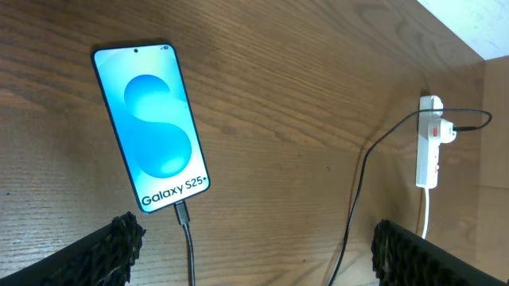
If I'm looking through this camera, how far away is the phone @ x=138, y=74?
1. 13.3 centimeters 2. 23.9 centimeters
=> 2
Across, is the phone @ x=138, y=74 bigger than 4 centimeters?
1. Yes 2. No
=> 1
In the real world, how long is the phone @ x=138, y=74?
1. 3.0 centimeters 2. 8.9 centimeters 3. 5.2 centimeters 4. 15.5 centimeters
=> 4
